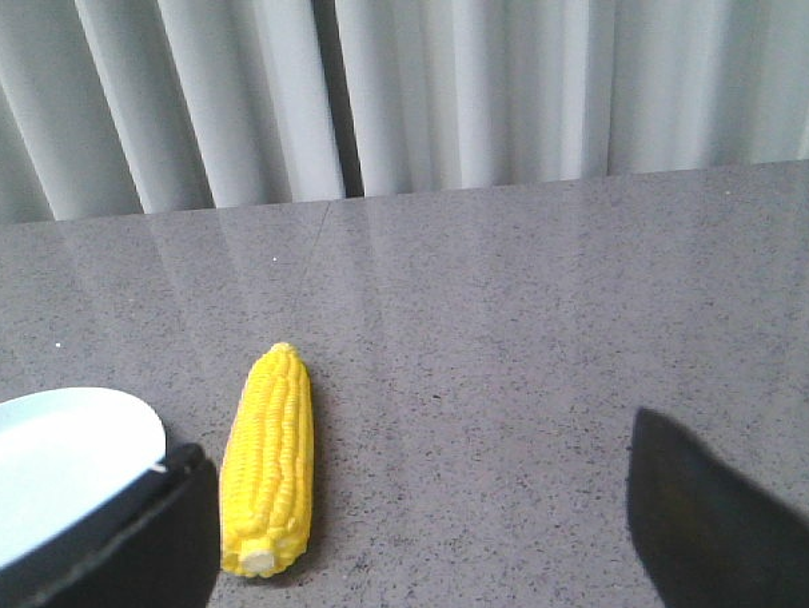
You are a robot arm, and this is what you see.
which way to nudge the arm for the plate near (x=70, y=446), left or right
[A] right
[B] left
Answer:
B
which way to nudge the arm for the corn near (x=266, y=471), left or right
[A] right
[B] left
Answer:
B
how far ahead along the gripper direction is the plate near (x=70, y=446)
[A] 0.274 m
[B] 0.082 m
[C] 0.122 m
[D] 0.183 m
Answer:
A
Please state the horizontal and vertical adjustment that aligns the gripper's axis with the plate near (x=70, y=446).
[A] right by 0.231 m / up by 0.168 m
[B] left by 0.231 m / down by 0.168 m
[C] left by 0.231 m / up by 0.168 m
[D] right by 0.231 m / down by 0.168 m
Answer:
B
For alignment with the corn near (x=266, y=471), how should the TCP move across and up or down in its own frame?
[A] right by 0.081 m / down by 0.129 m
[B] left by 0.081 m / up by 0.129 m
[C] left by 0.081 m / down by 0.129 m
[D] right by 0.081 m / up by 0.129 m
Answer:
C
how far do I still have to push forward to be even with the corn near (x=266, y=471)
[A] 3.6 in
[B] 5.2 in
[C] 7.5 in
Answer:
C
